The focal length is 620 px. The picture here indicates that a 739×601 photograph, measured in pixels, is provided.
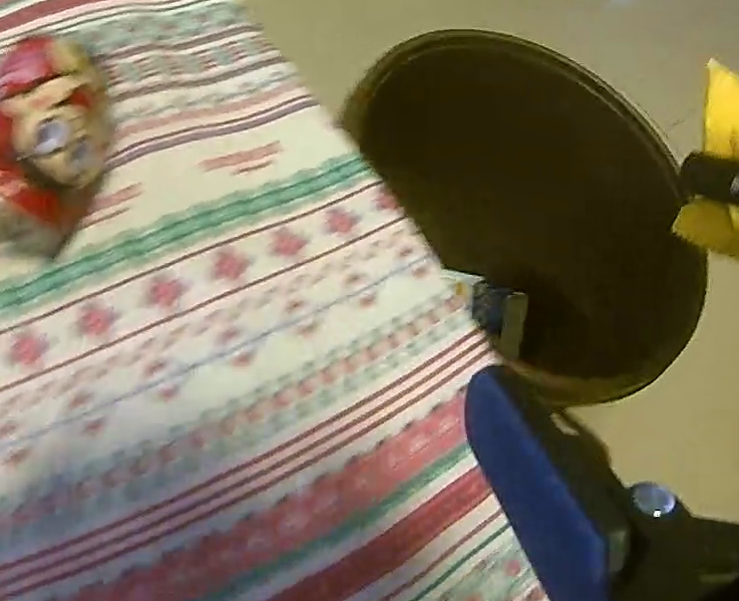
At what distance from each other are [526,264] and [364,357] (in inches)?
13.61

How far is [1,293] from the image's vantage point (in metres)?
0.203

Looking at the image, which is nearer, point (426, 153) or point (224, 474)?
point (224, 474)

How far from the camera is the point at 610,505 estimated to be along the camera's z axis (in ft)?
0.261

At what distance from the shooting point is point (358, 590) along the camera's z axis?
0.652 feet

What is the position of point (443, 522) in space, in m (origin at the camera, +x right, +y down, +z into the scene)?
(0.031, 0.083, 0.221)

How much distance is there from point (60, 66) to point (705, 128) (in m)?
0.291

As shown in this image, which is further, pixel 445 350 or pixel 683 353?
pixel 683 353

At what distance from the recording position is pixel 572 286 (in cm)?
51.3

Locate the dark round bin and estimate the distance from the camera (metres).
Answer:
[529, 206], 0.512 metres

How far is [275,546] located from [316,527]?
16 millimetres

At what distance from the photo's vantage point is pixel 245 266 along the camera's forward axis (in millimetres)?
240

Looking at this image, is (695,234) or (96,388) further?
(695,234)

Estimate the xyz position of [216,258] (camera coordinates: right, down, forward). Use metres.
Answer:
(-0.060, -0.016, 0.237)

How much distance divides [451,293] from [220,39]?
17.9 cm

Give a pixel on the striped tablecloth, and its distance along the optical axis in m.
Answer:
(148,376), 0.209 m

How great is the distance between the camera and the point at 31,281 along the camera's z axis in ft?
0.687

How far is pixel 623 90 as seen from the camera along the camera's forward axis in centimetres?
92.1

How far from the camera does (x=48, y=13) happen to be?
0.875 feet
